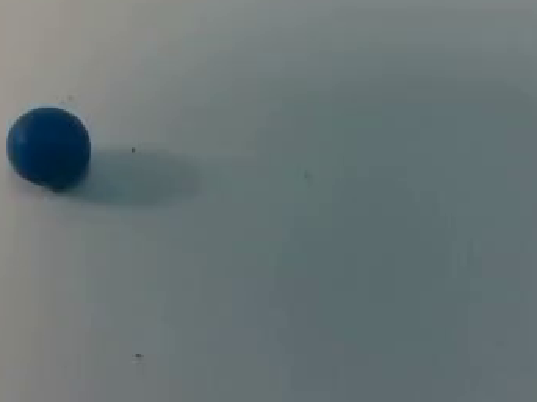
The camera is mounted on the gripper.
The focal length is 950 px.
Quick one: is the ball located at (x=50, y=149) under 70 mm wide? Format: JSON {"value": true}
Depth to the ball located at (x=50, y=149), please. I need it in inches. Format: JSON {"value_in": 19.3}
